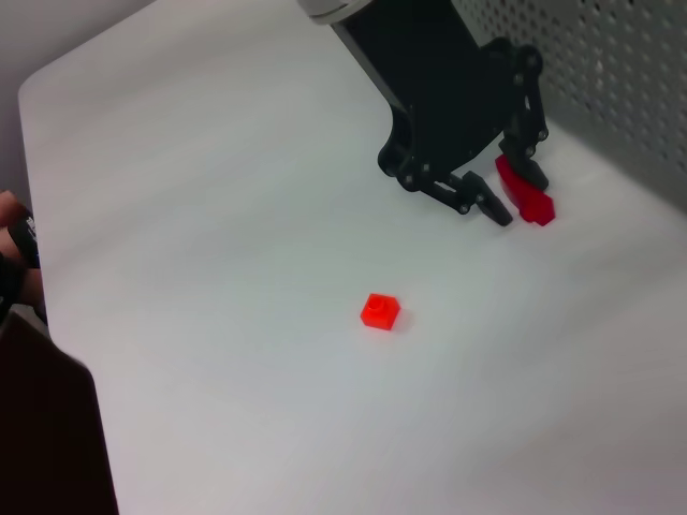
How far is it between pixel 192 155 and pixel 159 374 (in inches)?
7.62

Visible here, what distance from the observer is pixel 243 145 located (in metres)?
0.492

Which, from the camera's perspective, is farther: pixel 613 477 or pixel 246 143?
pixel 246 143

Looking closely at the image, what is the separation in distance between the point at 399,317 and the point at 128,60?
0.443 m

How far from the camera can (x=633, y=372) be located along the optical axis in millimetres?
288

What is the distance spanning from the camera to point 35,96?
0.668 metres

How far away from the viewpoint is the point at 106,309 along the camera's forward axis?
1.431 ft

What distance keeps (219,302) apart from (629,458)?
243 mm

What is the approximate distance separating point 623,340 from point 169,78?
1.501 ft

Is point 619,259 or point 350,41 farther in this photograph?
point 619,259

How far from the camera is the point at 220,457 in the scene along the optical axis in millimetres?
337

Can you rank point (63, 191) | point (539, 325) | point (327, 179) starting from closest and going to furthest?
point (539, 325) < point (327, 179) < point (63, 191)

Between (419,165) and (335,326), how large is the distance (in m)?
0.103

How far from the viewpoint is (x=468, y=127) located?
307 mm

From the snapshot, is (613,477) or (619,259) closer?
(613,477)

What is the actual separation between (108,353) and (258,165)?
0.164 metres

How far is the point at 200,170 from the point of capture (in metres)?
0.492

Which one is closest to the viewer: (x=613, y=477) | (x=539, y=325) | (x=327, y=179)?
(x=613, y=477)

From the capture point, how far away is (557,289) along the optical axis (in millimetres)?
325

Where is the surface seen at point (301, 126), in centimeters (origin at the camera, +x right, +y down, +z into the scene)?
(-3.6, -10.0, 48.1)

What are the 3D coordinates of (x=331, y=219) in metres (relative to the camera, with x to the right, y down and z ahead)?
(-0.012, -0.026, 0.411)

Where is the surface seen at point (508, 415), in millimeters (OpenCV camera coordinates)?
(71, 70, 295)

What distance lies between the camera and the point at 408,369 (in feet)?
1.075
